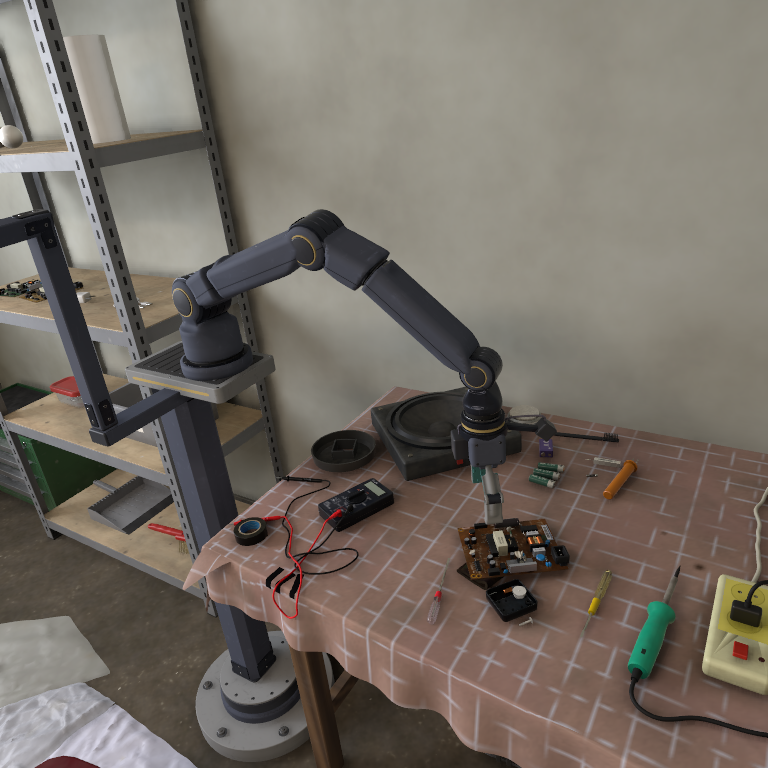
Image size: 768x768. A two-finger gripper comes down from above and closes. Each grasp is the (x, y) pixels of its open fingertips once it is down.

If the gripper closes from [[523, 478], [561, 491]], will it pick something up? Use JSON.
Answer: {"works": true}

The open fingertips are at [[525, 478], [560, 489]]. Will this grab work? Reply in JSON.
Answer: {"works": true}

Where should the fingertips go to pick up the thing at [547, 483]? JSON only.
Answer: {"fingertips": [[525, 478], [560, 490]]}

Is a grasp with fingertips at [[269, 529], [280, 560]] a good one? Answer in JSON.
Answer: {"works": false, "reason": "finger_hits_object"}

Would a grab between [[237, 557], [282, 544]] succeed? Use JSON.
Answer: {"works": false, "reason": "misses"}

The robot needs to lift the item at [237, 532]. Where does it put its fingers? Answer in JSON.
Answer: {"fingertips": [[229, 540], [272, 528]]}

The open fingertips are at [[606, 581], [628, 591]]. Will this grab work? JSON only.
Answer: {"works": false, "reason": "misses"}

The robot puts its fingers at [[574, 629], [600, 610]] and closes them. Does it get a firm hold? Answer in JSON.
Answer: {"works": false, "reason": "finger_hits_object"}

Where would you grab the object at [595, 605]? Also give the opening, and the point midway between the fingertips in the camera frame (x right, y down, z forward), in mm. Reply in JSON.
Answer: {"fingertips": [[575, 608], [609, 619]], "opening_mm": 48, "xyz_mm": [294, 325, 886]}

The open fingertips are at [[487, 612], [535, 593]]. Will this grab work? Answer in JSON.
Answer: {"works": true}

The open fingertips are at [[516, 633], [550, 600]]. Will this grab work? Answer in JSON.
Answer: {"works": false, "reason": "slips"}

